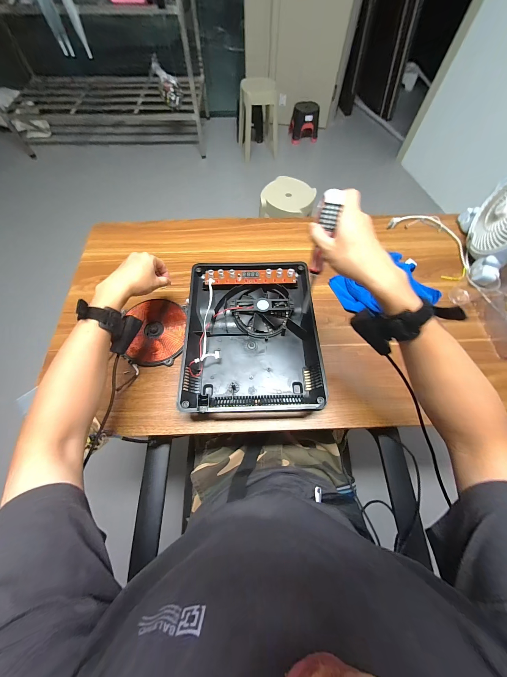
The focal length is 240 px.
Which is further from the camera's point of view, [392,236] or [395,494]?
[392,236]

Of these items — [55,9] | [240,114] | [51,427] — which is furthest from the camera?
[240,114]

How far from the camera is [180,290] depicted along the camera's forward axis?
2.009 feet

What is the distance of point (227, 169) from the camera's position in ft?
6.987

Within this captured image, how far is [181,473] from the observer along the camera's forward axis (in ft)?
2.284

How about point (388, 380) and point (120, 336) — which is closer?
point (120, 336)

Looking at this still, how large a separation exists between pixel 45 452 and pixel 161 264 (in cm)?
35.7

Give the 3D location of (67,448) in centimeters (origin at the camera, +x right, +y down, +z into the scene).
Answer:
(-23.1, 13.6, 29.7)

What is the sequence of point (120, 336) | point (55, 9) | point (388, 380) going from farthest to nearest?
point (55, 9) > point (388, 380) > point (120, 336)

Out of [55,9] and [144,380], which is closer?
[144,380]

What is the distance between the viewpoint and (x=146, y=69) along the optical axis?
183.6 cm

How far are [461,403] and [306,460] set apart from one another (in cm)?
38.2

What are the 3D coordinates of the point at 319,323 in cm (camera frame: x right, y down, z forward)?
(15.3, -3.5, 55.8)

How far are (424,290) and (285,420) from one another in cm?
41.6

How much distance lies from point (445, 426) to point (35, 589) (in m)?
0.445

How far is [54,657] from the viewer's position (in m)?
0.173

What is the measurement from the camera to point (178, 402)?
0.428 meters

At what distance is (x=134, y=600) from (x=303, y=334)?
452mm

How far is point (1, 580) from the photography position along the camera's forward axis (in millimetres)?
197

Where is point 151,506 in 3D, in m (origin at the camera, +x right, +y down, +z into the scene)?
(-0.206, 0.340, 0.485)

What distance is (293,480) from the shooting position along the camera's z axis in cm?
52.4

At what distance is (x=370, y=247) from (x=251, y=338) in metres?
0.291

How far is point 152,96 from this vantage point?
1885 millimetres
